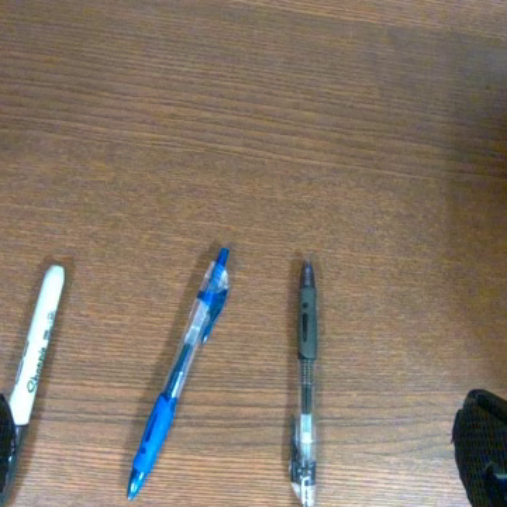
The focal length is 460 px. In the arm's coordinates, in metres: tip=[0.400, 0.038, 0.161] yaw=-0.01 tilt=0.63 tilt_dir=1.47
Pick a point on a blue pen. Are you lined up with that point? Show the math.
Blue pen: at (214, 288)
Where the gripper would land if it went straight down: (219, 363)
Gap right in the picture ≈ -0.003 m
Gap up in the picture ≈ 0.043 m
Picture right, in the arm's axes = (cos(yaw), sin(yaw)) = (cos(-0.01), sin(-0.01)) = (1.000, -0.010)
Picture up, in the arm's axes = (-sin(yaw), cos(yaw)) = (0.010, 1.000)
Move = gap right · picture right + gap up · picture up = -0.003 · (1.000, -0.010) + 0.043 · (0.010, 1.000) = (-0.003, 0.043) m
Goal = tip + move = (0.400, 0.038) + (-0.003, 0.043) = (0.397, 0.081) m
Length of the move = √((-0.003)² + 0.043²) = 0.043 m
Lined up (within 0.02 m)? 0.043 ≥ 0.02, so no
